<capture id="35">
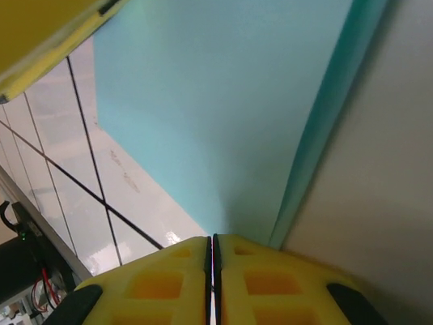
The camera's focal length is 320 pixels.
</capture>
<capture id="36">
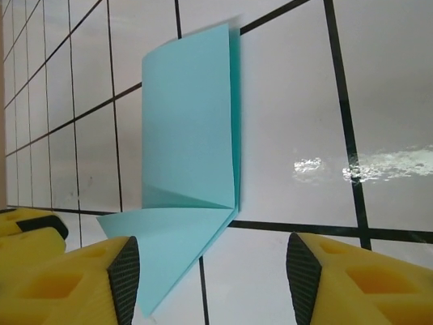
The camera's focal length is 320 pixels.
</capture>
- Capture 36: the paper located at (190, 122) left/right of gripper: left
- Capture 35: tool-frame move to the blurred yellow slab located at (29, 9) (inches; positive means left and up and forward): 0.9, 2.7, -1.0
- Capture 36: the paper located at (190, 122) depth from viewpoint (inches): 7.9
